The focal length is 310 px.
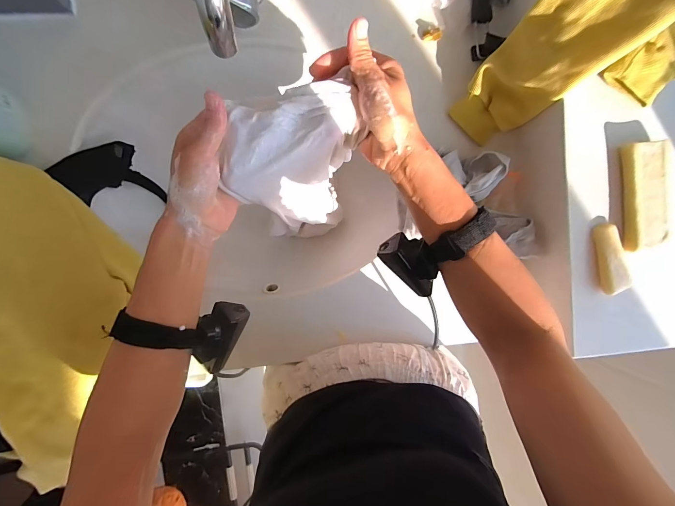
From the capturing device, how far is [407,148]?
271 mm

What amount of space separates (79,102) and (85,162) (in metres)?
0.077

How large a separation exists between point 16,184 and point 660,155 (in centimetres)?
72.2

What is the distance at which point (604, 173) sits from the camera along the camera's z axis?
0.372 m

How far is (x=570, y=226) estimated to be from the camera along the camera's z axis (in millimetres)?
370

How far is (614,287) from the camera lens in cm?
36.5

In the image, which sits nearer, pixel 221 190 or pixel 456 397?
pixel 221 190

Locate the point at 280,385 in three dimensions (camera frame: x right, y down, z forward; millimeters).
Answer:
(-78, 182, 428)

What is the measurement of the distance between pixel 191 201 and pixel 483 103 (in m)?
0.403

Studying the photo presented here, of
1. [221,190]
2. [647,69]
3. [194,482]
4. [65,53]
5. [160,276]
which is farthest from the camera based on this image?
[194,482]

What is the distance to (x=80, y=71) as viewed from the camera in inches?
16.02

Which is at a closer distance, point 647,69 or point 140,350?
point 140,350

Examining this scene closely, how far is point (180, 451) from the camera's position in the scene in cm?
127.8

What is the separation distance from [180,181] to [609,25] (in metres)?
0.471

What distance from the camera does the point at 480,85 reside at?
16.38 inches

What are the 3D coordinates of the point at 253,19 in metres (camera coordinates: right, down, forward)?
(-0.102, -0.287, 0.381)

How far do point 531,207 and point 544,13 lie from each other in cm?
22.9

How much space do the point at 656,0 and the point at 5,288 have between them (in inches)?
28.22

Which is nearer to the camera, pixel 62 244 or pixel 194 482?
pixel 62 244

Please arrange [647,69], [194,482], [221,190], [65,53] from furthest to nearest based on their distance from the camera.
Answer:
[194,482]
[65,53]
[647,69]
[221,190]

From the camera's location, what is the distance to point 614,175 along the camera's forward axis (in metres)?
0.369

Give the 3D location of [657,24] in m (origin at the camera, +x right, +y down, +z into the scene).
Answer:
(0.331, -0.236, 0.314)

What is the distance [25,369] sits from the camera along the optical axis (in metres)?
0.319
